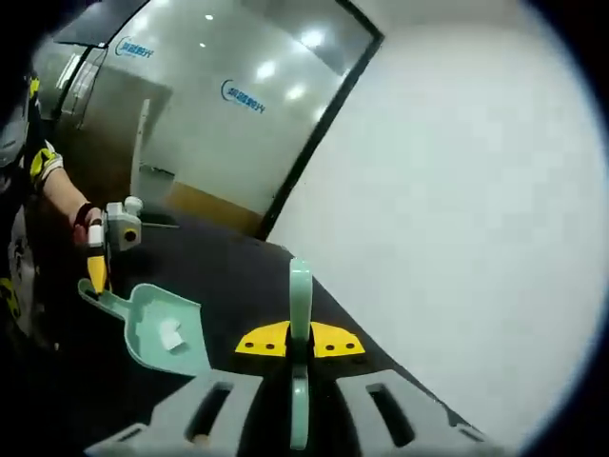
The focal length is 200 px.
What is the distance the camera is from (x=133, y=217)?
0.243m

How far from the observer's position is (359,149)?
0.779 metres

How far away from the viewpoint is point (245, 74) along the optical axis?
2.302ft

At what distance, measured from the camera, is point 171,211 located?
59.3cm

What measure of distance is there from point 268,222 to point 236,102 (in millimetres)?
652

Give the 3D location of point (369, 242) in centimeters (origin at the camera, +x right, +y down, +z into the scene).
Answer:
(21.6, 4.4, 63.0)

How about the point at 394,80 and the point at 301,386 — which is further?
the point at 394,80

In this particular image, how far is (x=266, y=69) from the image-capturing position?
0.731m

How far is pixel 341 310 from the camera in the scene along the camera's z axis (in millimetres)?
591

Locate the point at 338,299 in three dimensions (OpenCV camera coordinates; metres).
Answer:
(0.120, 0.241, 0.650)

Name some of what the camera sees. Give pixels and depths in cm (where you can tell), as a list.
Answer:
- white wall [457,190]: 44.0 cm
- dustpan [162,328]: 21.1 cm
- broom handle [301,290]: 8.1 cm
- glass partition [209,105]

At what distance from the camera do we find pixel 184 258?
1.354ft

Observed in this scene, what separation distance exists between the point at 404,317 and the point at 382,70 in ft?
3.841

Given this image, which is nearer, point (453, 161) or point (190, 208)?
point (453, 161)

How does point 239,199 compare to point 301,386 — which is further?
point 239,199

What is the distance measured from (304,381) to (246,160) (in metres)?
0.971

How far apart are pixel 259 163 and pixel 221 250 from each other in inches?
22.11

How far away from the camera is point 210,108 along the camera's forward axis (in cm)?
71.3
